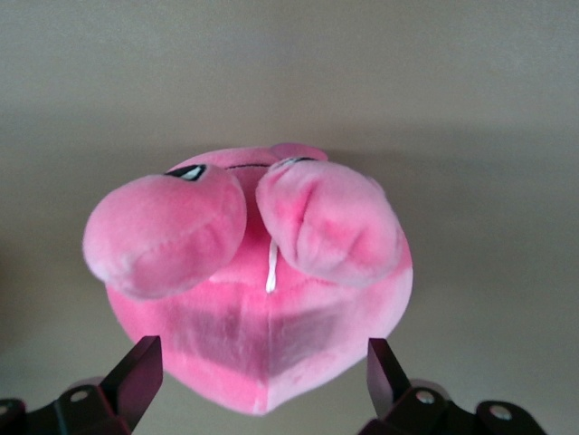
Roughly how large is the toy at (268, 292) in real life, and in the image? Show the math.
Physical span ≈ 15.5 cm
Endpoints: (198, 156), (317, 386)
Span in the image = √((317 - 198)² + (386 - 156)²) = 259 px
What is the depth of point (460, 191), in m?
0.268
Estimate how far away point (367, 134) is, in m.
0.254
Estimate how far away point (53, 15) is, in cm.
23.1
